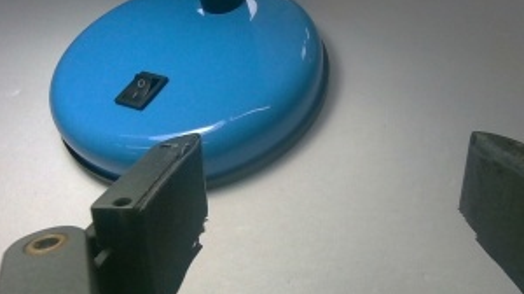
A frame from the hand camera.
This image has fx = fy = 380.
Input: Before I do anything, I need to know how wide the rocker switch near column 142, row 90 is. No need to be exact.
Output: That'd be about 2 centimetres.
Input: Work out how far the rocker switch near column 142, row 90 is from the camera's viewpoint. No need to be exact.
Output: The camera is 17 centimetres from the rocker switch near column 142, row 90.
